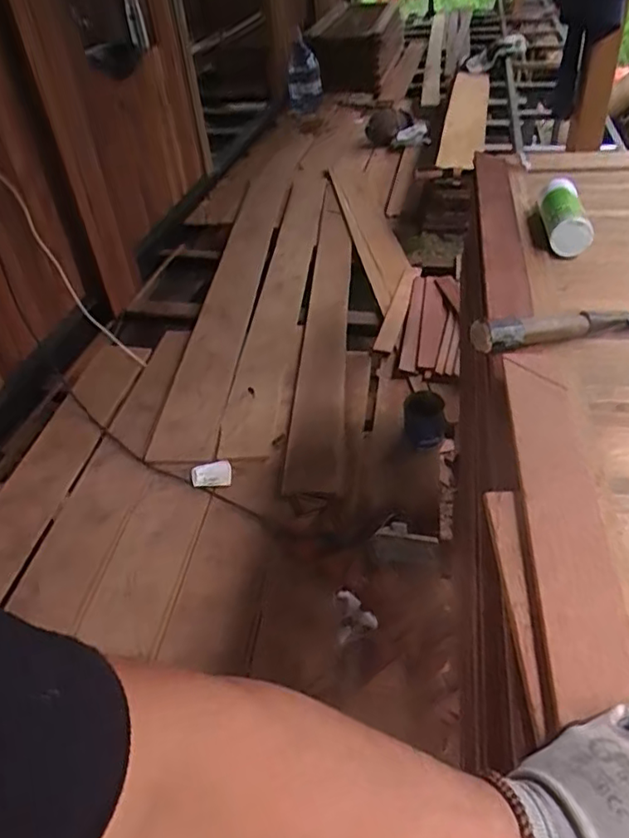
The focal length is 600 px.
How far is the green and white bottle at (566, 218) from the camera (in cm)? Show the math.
Edge pixels: (553, 179), (576, 257)
Physical size ≈ 13.6 cm
Size in the image = √((576 - 553)² + (257 - 179)²) = 81 px
Depth = focal length · physical size / size in the image = 600 · 13.6 / 81 = 100.7 cm
